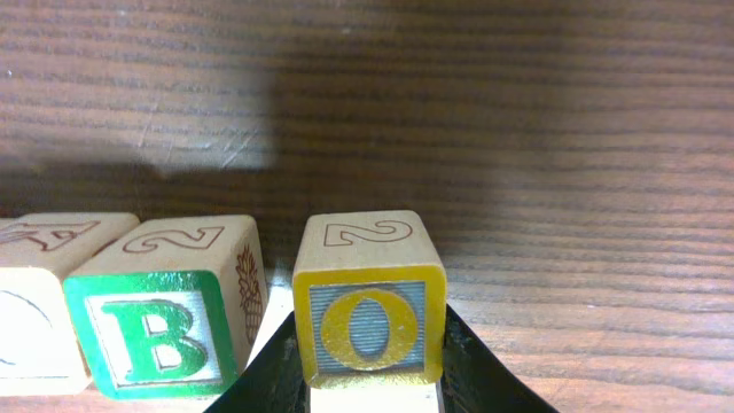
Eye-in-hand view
**Question:** Suppose an object were set at the exact midpoint of the cube at x=49, y=241 and the block at x=368, y=273. Would it show up left of the cube at x=49, y=241 in the image?
A. no B. yes
**Answer:** A. no

**Question:** If a tape measure were stretched from the block at x=368, y=273 to the cube at x=49, y=241, which way would it unroll in the image, left or right?
A. right B. left
**Answer:** B. left

